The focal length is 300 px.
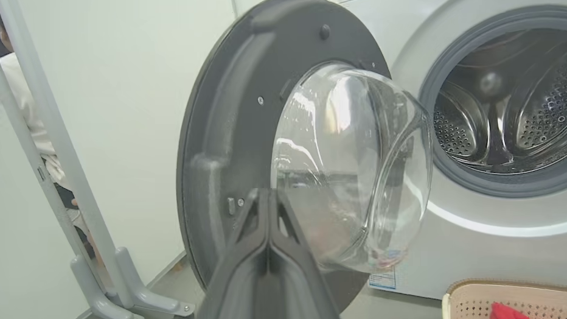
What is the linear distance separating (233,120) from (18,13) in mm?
677

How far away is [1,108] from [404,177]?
36.35 inches

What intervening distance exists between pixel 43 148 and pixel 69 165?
0.622 ft

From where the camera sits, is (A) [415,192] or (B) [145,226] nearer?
(A) [415,192]

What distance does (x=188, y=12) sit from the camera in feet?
3.592

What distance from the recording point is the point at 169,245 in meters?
0.974

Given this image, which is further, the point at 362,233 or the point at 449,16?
the point at 449,16

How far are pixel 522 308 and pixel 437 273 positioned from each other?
0.531 ft

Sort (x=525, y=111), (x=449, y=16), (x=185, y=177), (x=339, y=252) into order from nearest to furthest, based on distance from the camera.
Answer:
(x=185, y=177) → (x=339, y=252) → (x=449, y=16) → (x=525, y=111)

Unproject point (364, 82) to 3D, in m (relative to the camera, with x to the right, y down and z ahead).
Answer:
(0.098, -0.092, 0.363)

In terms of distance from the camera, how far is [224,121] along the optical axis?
269mm

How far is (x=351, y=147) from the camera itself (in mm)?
331

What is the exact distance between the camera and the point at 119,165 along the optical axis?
2.703 feet

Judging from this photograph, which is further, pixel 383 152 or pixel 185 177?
pixel 383 152

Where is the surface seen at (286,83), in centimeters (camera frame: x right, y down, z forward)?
(0.3, -8.1, 32.2)

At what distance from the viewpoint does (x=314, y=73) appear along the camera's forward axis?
354mm

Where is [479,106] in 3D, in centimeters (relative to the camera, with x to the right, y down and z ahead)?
(54.6, -14.6, 83.8)

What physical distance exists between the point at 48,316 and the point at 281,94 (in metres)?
0.892

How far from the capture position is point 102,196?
0.775 meters

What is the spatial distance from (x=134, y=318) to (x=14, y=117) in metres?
0.616

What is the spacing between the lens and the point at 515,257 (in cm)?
59.4

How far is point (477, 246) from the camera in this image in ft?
2.030

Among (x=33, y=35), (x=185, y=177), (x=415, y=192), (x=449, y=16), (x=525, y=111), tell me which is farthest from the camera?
(x=525, y=111)
